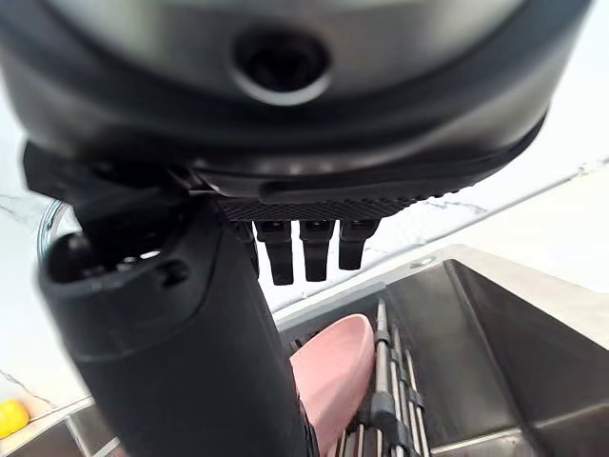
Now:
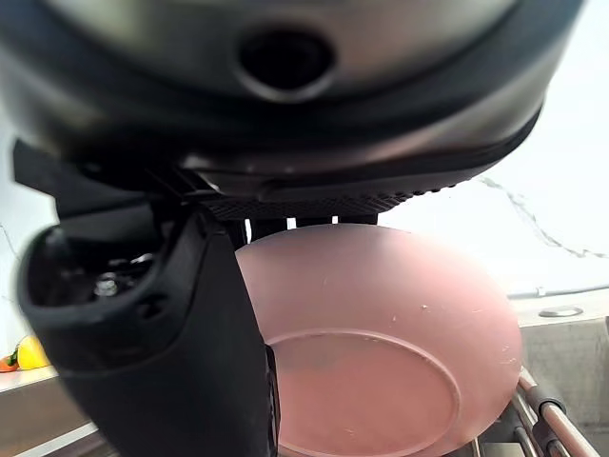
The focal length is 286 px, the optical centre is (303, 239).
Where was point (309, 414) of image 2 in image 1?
hidden
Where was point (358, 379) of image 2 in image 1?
hidden
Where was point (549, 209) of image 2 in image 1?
hidden
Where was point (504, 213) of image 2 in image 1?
hidden
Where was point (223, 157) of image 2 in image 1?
on the gripper
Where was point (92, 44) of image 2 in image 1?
on the gripper
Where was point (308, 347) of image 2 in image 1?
hidden
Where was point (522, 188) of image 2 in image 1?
hidden
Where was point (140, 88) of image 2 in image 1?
on the gripper
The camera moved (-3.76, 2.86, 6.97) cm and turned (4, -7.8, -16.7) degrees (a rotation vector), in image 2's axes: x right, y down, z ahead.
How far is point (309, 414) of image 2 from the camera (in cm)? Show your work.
Same point in image 1: hidden, so can't triangulate
Depth ≈ 12.9 cm
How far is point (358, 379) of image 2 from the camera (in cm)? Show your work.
Same point in image 1: hidden, so can't triangulate
Depth ≈ 11.8 cm
